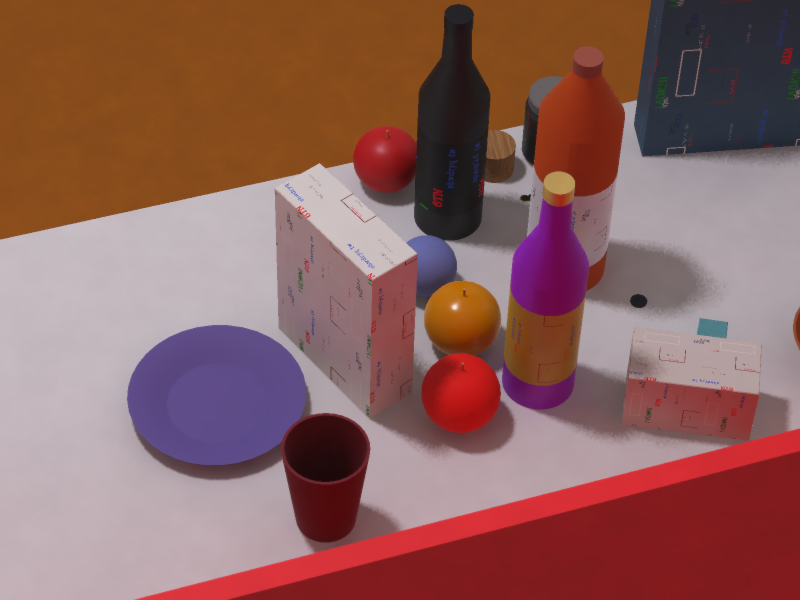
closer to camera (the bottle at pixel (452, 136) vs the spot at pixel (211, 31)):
the bottle at pixel (452, 136)
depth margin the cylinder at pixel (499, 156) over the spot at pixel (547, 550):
0.82 metres
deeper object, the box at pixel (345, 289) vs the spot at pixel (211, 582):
the box at pixel (345, 289)
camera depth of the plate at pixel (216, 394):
2.37 metres
